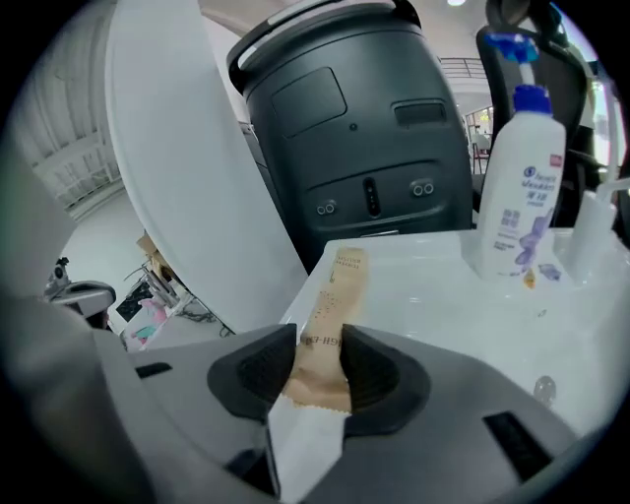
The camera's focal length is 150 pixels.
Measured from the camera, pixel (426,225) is 314 millimetres away.
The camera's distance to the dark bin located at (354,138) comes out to 260 millimetres.
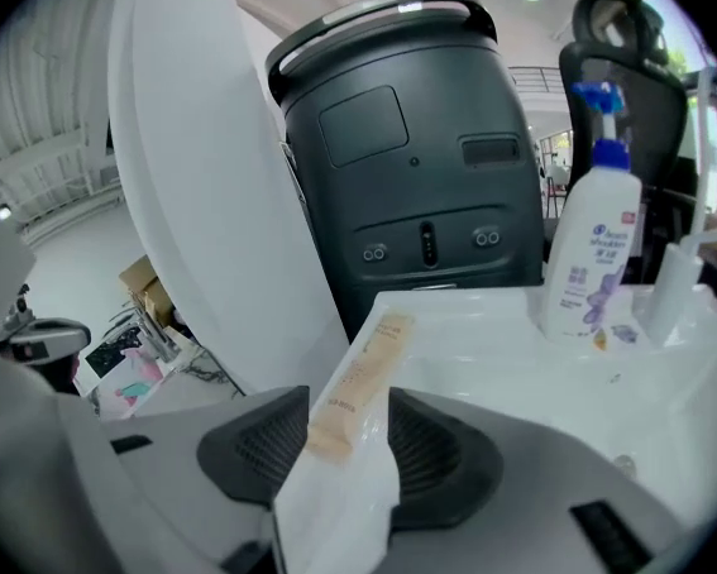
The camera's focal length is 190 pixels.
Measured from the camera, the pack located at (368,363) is 221 millimetres away.
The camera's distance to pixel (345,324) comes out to 526 millimetres.
